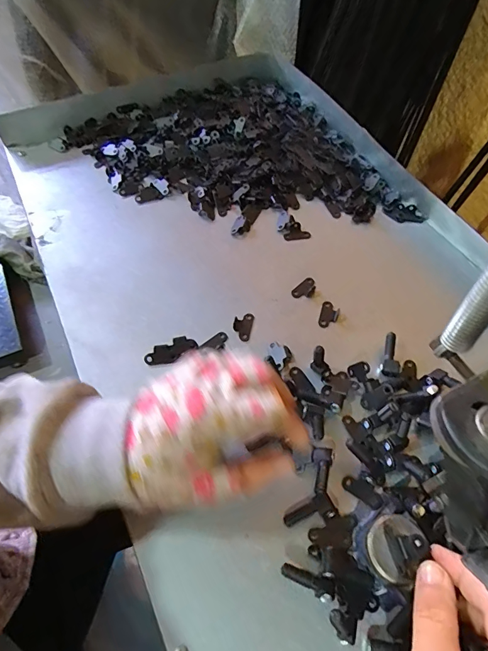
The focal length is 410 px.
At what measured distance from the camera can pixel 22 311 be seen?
4.580 feet

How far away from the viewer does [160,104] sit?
560 millimetres

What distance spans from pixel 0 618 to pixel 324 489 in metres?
0.22

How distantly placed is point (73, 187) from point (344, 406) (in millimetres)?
395

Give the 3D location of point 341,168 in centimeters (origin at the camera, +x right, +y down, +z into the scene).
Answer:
(11.4, -18.4, 48.1)

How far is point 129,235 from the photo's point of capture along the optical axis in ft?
1.45

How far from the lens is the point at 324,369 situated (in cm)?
34.2

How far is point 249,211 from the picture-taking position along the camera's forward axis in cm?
46.1

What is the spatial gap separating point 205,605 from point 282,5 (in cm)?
108.2

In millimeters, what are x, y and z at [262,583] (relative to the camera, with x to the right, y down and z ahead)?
(12, 169, 269)

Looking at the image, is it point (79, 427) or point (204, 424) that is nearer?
point (204, 424)

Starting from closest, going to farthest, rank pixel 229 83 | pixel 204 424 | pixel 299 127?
1. pixel 204 424
2. pixel 299 127
3. pixel 229 83

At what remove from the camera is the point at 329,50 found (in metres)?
0.92

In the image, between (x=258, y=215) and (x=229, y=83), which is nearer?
(x=258, y=215)

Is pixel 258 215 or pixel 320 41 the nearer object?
pixel 258 215

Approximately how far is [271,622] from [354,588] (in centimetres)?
5.6

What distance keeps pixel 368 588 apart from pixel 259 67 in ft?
2.06

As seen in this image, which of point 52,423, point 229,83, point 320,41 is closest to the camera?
point 52,423

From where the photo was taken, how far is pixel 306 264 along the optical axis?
1.372 feet

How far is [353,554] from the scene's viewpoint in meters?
0.28

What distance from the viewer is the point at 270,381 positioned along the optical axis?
247 millimetres

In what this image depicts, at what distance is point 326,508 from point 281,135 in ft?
1.43

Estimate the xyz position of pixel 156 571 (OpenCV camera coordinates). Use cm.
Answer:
(-5.7, 16.0, 26.7)
